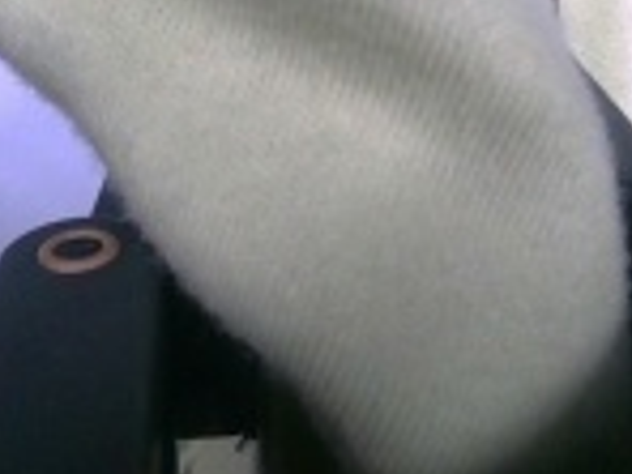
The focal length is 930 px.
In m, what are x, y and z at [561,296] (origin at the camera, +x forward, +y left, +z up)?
(0.074, -0.019, -0.005)

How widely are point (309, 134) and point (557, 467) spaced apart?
35mm

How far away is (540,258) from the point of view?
72 millimetres

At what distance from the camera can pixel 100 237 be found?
8.5 centimetres

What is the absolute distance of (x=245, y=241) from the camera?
0.072 m

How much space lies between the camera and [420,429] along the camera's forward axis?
7.5 cm

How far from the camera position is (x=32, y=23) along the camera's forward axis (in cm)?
6.9

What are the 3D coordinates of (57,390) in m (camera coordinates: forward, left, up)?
(0.065, 0.018, -0.011)

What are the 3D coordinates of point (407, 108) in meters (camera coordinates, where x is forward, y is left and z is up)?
(0.068, -0.007, 0.010)

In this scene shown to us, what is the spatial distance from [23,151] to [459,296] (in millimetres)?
249

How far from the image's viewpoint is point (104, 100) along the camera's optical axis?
7.1 cm

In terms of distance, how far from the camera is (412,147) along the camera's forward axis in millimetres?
69

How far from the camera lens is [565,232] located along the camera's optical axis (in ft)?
0.238

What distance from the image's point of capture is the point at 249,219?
0.071 m
